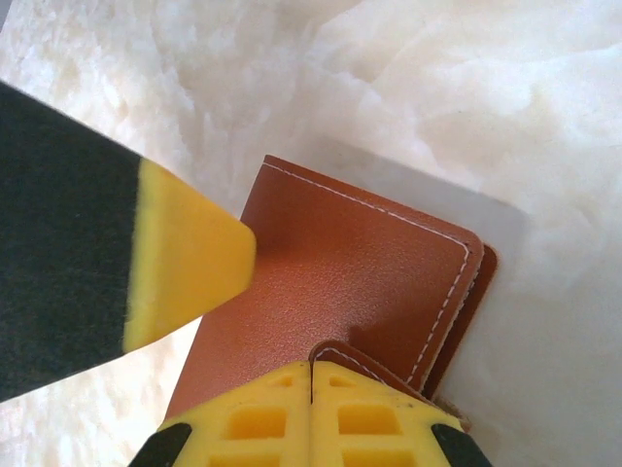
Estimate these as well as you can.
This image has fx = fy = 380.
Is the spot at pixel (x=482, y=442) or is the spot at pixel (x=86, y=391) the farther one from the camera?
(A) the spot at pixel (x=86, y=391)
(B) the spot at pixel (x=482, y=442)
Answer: A
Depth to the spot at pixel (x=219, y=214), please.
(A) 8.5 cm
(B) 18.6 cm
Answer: A
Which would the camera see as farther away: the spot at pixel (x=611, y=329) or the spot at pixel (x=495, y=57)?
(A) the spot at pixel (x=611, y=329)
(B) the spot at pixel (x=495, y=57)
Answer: B
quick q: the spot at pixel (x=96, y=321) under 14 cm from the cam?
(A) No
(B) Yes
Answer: B
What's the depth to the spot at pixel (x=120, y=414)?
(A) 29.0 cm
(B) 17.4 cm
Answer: B
